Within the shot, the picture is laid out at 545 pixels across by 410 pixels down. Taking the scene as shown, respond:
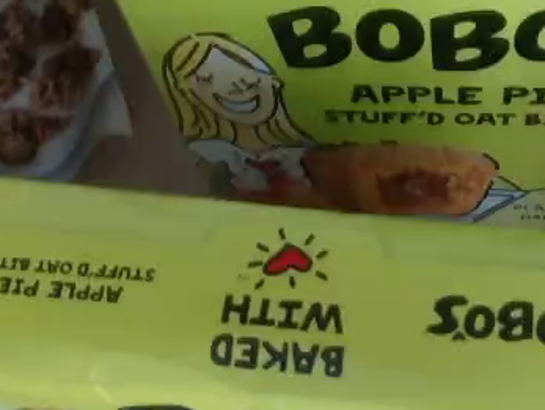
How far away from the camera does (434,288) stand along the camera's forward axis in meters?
0.20

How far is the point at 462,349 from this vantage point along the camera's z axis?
19.4cm

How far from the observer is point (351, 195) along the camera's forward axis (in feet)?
1.10

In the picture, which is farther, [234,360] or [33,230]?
[33,230]

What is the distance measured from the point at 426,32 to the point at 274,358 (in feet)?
0.33

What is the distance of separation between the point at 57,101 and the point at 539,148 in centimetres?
18.1

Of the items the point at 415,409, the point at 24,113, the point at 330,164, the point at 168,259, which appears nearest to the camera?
the point at 415,409

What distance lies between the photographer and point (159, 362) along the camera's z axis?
205mm

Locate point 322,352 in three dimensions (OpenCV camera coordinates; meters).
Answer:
(0.011, 0.031, 0.199)

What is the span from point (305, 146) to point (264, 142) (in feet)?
0.04

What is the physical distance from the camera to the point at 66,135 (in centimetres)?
38.3

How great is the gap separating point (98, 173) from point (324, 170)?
0.12 meters

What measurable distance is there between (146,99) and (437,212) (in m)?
0.15

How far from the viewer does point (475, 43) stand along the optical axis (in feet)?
0.82

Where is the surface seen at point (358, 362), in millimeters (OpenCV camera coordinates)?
(18, 33, 197)

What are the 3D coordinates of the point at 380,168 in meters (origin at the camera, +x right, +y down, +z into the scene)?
(0.036, -0.012, 0.316)

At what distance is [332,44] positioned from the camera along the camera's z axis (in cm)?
26.1

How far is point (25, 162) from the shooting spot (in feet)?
1.26

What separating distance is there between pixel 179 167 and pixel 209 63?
0.13 m

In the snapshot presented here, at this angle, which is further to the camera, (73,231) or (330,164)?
(330,164)

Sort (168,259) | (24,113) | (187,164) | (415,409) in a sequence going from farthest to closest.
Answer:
1. (187,164)
2. (24,113)
3. (168,259)
4. (415,409)

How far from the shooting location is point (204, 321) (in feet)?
0.68

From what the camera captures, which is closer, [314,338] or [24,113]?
[314,338]
